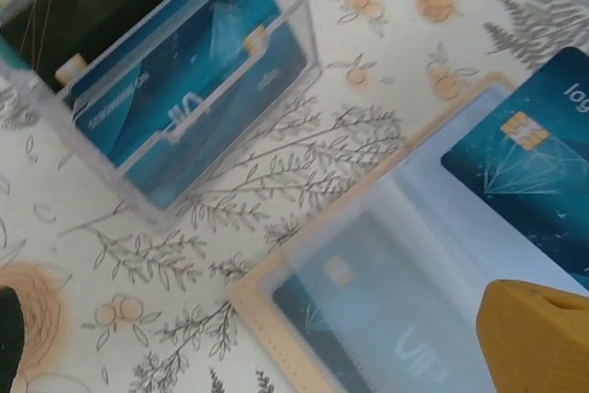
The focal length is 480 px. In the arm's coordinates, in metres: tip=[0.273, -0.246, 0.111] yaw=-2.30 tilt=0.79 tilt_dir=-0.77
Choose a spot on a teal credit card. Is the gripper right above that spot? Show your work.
Teal credit card: at (388, 323)
Going straight down, the gripper lands at: (240, 305)
Gap right in the image ≈ 0.058 m
Gap up in the image ≈ -0.007 m
Image right, in the arm's axes = (cos(yaw), sin(yaw)) = (cos(-2.30), sin(-2.30)) = (-0.666, -0.746)
Image up, in the arm's axes = (-sin(yaw), cos(yaw)) = (0.746, -0.666)
Move = gap right * image right + gap up * image up = 0.058 * (-0.666, -0.746) + (-0.007) * (0.746, -0.666) = (-0.044, -0.039) m
Goal = tip + move = (0.273, -0.246) + (-0.044, -0.039) = (0.229, -0.285) m
Length of the move = sqrt((-0.044)^2 + (-0.039)^2) = 0.059 m
Lined up (within 0.02 m)? 0.059 >= 0.02, so no
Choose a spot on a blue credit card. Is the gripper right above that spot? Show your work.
Blue credit card: at (545, 157)
Going straight down, the gripper lands at: (240, 305)
Gap right in the image ≈ 0.092 m
Gap up in the image ≈ 0.041 m
Image right, in the arm's axes = (cos(yaw), sin(yaw)) = (cos(-2.30), sin(-2.30)) = (-0.666, -0.746)
Image up, in the arm's axes = (-sin(yaw), cos(yaw)) = (0.746, -0.666)
Move = gap right * image right + gap up * image up = 0.092 * (-0.666, -0.746) + 0.041 * (0.746, -0.666) = (-0.031, -0.096) m
Goal = tip + move = (0.273, -0.246) + (-0.031, -0.096) = (0.242, -0.342) m
Length of the move = sqrt((-0.031)^2 + (-0.096)^2) = 0.101 m
Lined up (within 0.02 m)? 0.101 >= 0.02, so no
